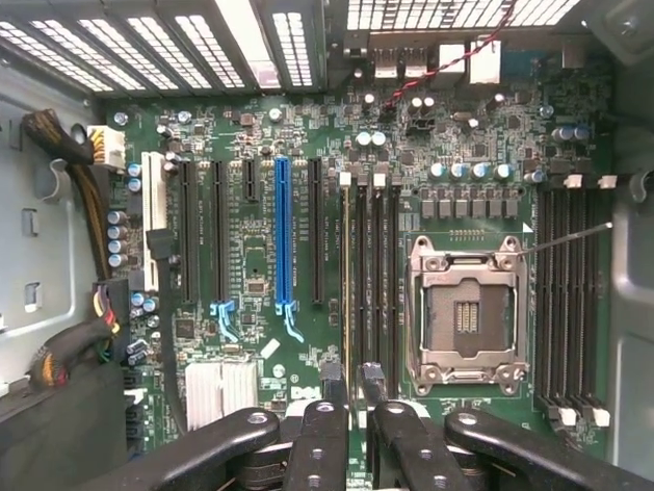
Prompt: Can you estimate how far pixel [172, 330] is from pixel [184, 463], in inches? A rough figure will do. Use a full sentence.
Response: The distance from pixel [184, 463] to pixel [172, 330] is 8 in.

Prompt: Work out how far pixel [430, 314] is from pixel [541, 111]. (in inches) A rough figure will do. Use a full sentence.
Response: distance from pixel [430, 314] to pixel [541, 111] is roughly 6 in

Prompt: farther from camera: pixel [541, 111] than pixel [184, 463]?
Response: yes

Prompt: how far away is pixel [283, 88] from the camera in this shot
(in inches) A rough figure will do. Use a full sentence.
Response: From the viewpoint of this photo, pixel [283, 88] is 10 in away.

